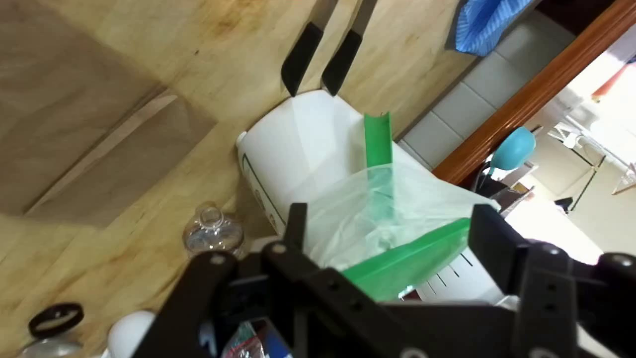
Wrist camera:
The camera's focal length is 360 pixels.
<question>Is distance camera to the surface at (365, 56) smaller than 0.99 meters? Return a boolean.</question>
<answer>True</answer>
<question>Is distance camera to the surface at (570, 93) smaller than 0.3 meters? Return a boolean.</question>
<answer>False</answer>
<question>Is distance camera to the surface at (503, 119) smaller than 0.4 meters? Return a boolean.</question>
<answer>False</answer>
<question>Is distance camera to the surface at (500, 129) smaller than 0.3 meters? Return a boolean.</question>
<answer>False</answer>
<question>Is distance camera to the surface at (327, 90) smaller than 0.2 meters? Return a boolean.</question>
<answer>False</answer>
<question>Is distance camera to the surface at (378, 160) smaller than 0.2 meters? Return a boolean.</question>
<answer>False</answer>
